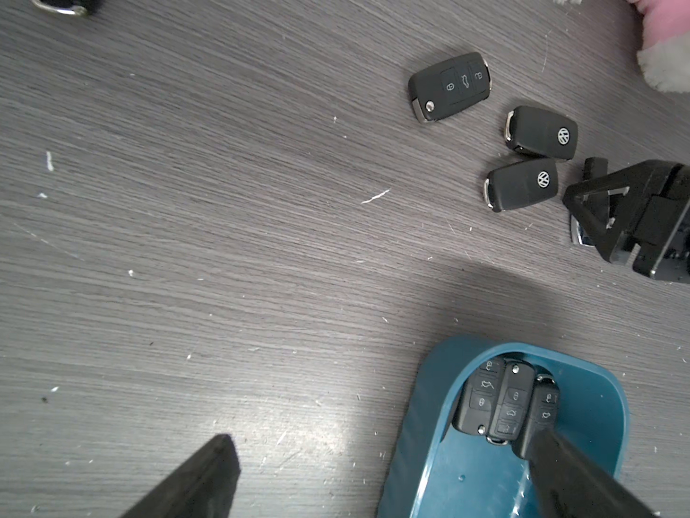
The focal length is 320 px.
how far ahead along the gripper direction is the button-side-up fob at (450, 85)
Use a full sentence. Counting only the direction the gripper points, the button-side-up fob at (450, 85) is ahead of the jaw tips by 19.9 centimetres.
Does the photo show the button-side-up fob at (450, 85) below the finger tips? No.
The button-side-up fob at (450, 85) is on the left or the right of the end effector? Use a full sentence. The button-side-up fob at (450, 85) is positioned to the gripper's right.
